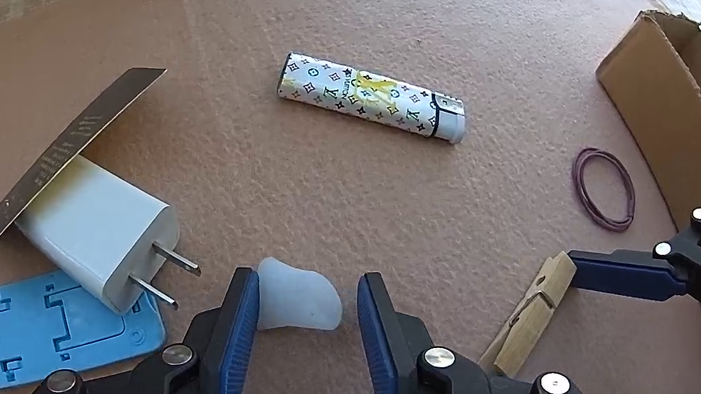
Taking x to grow rightward, would the offset dx = x_object - x_centre for the white charger plug be negative or positive? negative
When the white charger plug is dragged toward the photo's centre, which side of it trails, right or left? left
With equal real widths, which would appear wider in the image: the white charger plug or the patterned lighter? the white charger plug
If the camera's view of one object were obstructed by the other after lining them up, which would be doing the obstructing, the white charger plug or the patterned lighter? the white charger plug
Suppose the picture is drawn on a screen starting at its top row. Which shows up first, the patterned lighter or the white charger plug? the patterned lighter
If the screen darkens row by row starting at the bottom, which of the patterned lighter or the white charger plug goes dark first? the white charger plug
